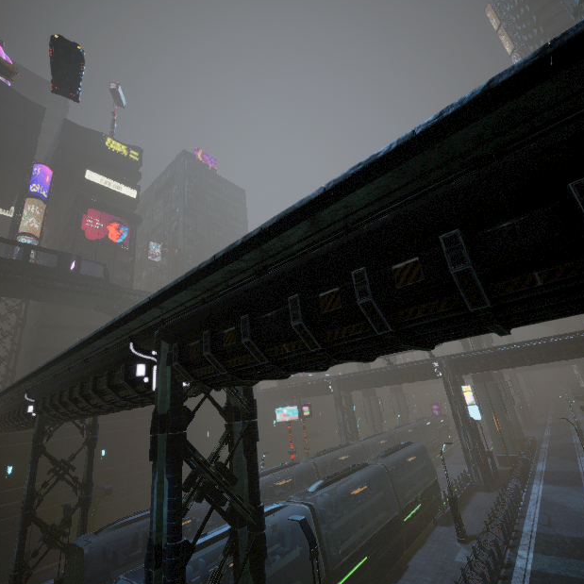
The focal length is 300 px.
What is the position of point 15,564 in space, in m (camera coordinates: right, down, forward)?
(-12.89, 12.70, 14.31)

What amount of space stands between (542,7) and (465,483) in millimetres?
72467

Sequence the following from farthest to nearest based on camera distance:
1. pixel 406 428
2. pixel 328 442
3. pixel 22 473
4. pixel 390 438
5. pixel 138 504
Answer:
pixel 328 442, pixel 406 428, pixel 390 438, pixel 138 504, pixel 22 473

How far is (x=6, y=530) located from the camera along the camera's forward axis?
23.0 m

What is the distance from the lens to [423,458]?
2628 centimetres

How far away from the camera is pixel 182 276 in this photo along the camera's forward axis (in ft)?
20.4

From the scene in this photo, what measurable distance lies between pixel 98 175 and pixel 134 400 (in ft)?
165

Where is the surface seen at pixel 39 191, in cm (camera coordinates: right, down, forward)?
(-4077, -1620, 4910)

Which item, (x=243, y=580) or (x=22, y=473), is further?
(x=22, y=473)

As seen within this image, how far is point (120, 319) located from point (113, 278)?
4143cm

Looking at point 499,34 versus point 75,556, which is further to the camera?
point 499,34

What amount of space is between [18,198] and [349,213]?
5688 centimetres

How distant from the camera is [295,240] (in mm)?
5424

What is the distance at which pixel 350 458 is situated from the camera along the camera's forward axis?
31455 millimetres

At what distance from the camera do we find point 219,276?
6.51m

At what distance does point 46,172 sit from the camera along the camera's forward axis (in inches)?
1884

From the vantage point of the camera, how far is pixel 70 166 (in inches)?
1795

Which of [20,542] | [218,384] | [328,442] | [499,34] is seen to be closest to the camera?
[218,384]

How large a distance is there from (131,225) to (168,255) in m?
8.31

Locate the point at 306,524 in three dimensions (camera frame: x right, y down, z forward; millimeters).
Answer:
(498, 8023, 10495)

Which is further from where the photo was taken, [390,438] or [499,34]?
[499,34]

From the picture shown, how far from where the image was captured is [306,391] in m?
41.2

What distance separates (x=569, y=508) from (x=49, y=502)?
4022cm
